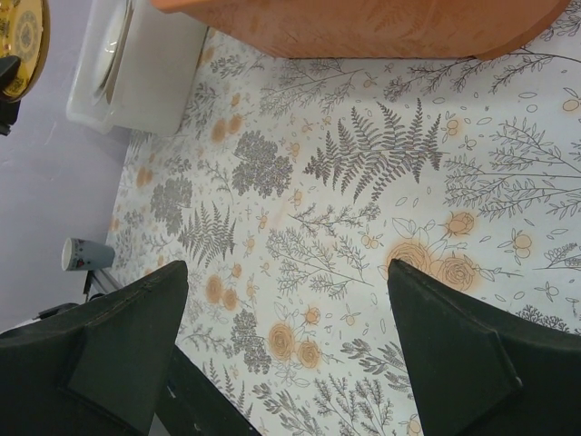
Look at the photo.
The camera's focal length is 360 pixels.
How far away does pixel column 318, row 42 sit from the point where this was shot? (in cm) 33.1 cm
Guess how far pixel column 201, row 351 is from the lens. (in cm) 49.8 cm
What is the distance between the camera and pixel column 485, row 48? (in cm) 25.8 cm
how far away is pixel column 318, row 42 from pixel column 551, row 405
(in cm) 33.8 cm
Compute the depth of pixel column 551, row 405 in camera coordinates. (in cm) 5.8 cm
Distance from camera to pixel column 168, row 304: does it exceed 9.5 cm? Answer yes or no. yes
